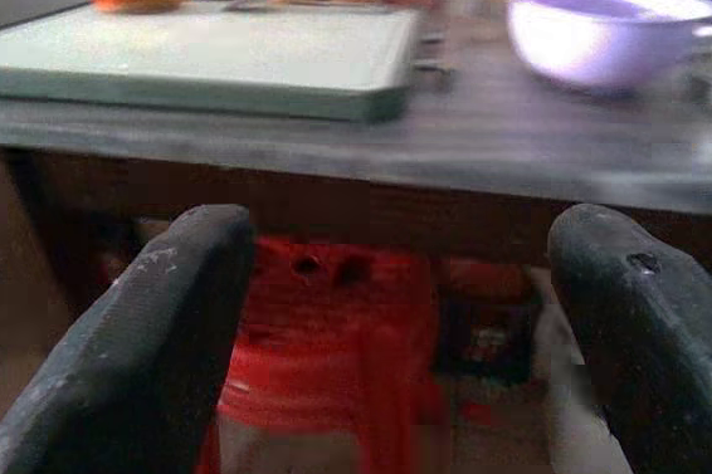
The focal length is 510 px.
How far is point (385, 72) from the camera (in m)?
0.356
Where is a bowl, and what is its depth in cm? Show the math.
Position in the image: (589, 37)
Edges: (510, 30), (692, 45)
Apparent size = sqrt((692 - 510)**2 + (45 - 30)**2) = 183 px
True size ~ 12.5 cm
Distance from the camera = focal length * true size / apparent size = 510 * 12.5 / 183 = 34.8 cm
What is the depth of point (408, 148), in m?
0.303
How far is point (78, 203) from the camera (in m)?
0.368
